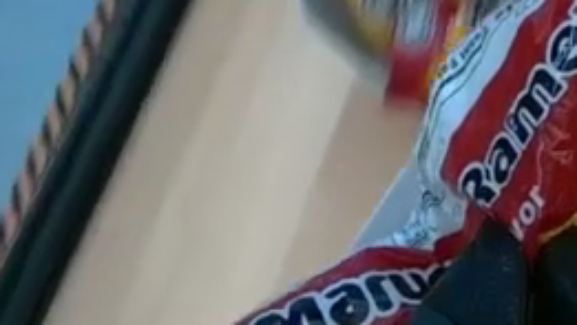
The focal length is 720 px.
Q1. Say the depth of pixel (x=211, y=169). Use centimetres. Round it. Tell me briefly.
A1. The range from the camera to pixel (x=211, y=169) is 36 centimetres.

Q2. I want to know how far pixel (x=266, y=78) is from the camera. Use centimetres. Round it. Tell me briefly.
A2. Pixel (x=266, y=78) appears at a camera distance of 36 centimetres.

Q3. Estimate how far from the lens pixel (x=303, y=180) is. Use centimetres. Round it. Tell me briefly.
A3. The z-distance from the camera to pixel (x=303, y=180) is 34 centimetres.

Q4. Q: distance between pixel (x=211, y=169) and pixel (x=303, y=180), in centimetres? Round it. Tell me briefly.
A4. Measured in 3D, the distance from pixel (x=211, y=169) to pixel (x=303, y=180) is 5 centimetres.

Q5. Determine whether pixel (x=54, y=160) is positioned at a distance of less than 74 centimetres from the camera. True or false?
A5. true

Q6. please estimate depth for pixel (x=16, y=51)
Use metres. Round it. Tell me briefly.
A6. The distance from the camera to pixel (x=16, y=51) is 1.55 metres.

